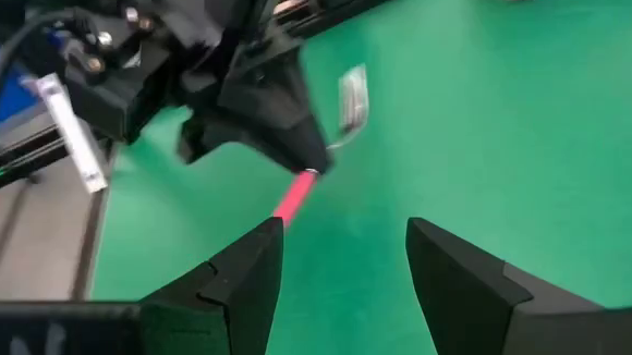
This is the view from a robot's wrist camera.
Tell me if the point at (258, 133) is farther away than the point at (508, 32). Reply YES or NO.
NO.

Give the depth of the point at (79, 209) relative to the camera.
16.6 inches.

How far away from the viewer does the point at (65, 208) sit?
17.0 inches.

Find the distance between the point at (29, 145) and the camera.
18.4 inches.

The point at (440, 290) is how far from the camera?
3.3 inches.

